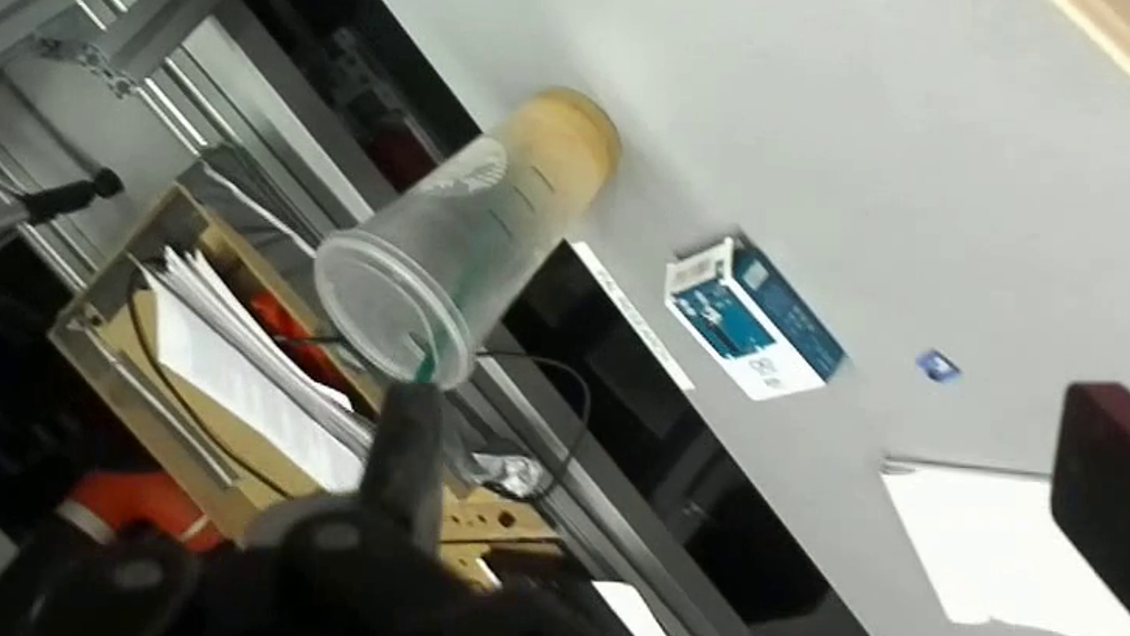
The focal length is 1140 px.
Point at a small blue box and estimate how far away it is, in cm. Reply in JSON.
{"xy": [756, 316], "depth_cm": 66.3}
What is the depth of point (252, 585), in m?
0.115
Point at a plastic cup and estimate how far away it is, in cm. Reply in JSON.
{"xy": [488, 224], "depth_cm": 58.8}
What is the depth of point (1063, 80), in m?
0.468
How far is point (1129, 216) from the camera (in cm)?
49.3
